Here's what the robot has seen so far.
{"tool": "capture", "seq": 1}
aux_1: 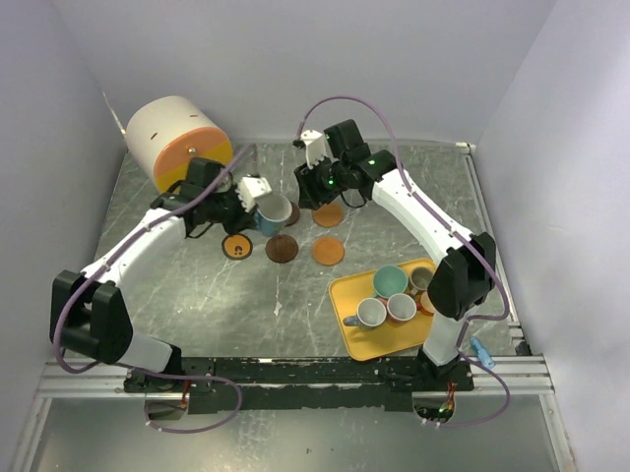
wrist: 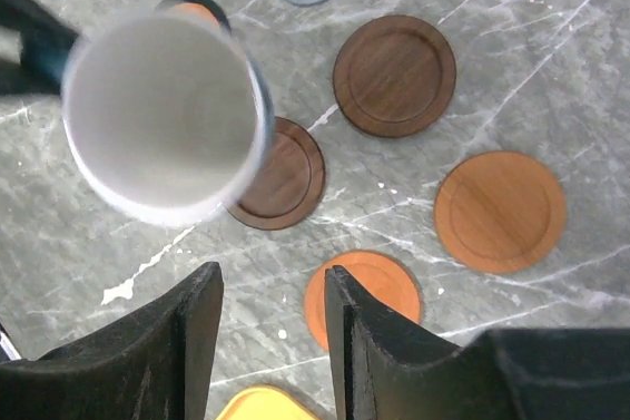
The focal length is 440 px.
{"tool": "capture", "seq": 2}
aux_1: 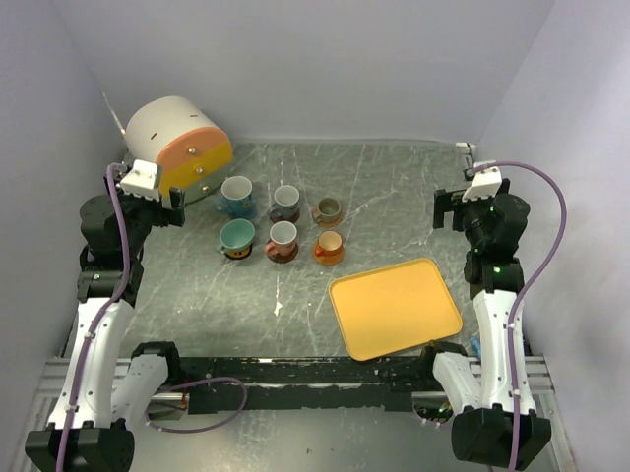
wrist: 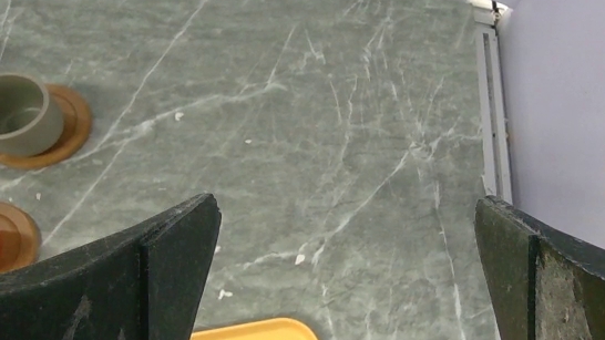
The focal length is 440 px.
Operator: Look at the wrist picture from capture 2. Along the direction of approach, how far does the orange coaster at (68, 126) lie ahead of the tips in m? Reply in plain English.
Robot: 0.198 m in the pointing direction.
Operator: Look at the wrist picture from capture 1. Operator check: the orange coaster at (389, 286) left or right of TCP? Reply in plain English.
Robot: Right for the orange coaster at (389, 286).
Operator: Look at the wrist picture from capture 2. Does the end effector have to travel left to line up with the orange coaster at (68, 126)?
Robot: Yes.
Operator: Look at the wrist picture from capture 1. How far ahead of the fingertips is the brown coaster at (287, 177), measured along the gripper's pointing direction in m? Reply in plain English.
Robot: Roughly 0.163 m ahead of the tips.
